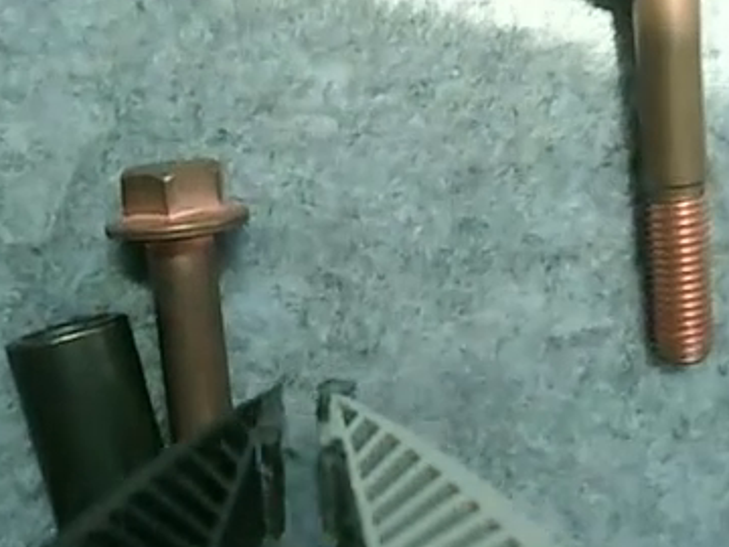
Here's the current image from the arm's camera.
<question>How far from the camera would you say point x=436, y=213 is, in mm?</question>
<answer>It's roughly 147 mm from the lens.</answer>
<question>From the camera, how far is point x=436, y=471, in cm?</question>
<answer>It's 10.7 cm away.</answer>
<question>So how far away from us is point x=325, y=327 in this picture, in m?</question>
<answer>I'd estimate 0.144 m.</answer>
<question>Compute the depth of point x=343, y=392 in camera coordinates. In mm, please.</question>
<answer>141 mm from the camera.</answer>
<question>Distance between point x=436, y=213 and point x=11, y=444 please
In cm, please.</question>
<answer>Straight line: 7.5 cm.</answer>
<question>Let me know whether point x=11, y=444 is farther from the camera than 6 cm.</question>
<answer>Yes.</answer>
